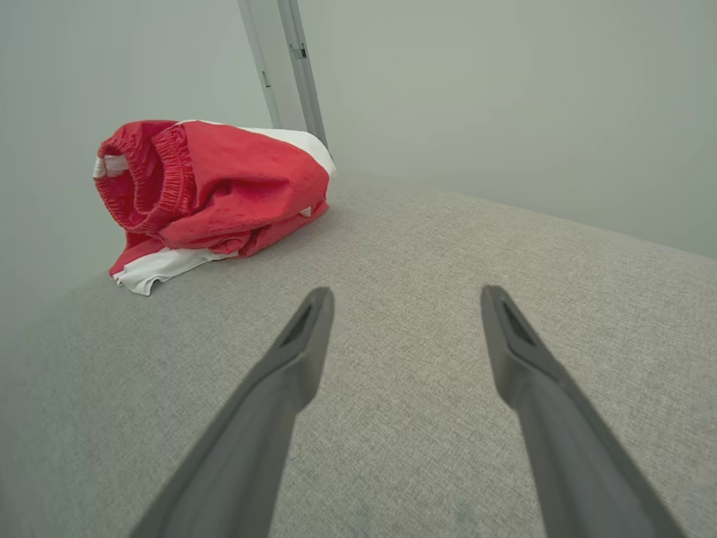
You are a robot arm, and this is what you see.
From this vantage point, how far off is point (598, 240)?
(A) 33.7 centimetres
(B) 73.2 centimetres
(A)
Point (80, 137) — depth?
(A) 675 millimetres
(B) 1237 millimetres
(A)
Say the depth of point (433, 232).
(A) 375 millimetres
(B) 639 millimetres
(A)
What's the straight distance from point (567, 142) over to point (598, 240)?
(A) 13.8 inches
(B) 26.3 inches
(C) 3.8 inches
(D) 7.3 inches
(A)
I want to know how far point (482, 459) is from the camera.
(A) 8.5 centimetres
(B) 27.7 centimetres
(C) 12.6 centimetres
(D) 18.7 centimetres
(D)
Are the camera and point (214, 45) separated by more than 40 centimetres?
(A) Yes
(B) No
(A)
